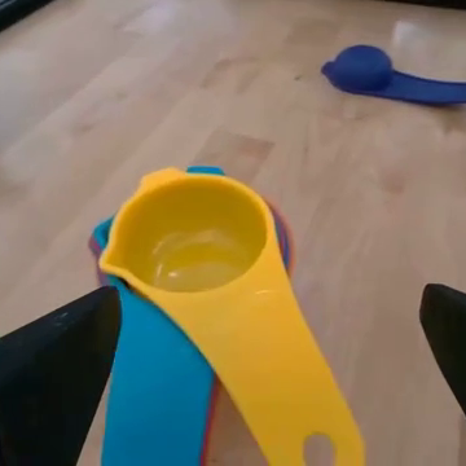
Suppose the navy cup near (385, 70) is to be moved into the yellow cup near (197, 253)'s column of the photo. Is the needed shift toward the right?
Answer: no
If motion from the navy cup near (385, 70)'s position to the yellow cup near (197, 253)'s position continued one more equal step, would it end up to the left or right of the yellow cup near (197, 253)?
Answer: left
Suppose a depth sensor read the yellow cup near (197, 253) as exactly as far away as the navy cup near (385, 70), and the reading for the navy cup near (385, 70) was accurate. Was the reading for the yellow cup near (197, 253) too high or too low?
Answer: too high
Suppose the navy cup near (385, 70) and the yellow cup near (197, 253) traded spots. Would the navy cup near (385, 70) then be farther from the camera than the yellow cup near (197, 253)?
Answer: no
